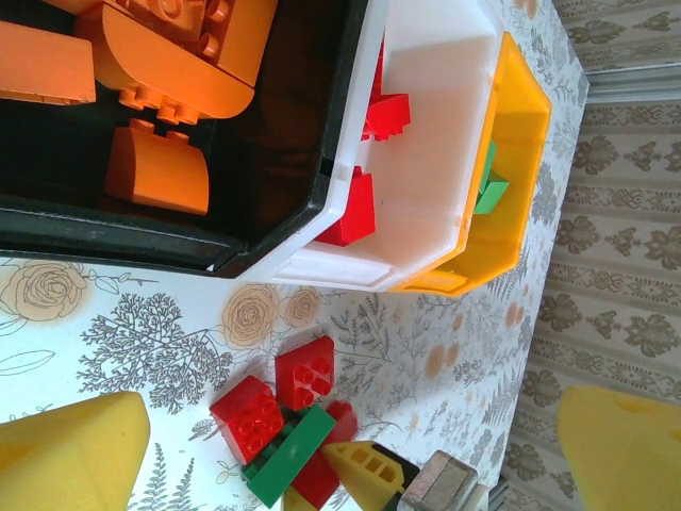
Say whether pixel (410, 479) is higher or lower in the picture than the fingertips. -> Pixel (410, 479) is lower in the picture.
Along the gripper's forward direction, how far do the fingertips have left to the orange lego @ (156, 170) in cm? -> 9.0 centimeters.
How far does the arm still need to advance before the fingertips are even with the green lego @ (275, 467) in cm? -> 10.0 centimeters ahead.
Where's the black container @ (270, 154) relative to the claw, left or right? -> Pretty sure it's left.
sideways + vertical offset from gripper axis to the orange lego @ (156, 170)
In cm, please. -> You'd go 7.5 centimeters to the left and 3.2 centimeters up.
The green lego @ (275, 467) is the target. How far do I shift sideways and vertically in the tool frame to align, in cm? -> The sideways and vertical offset from the gripper's axis to the green lego @ (275, 467) is 4.4 centimeters to the left and 15.4 centimeters down.
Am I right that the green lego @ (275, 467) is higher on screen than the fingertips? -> No.
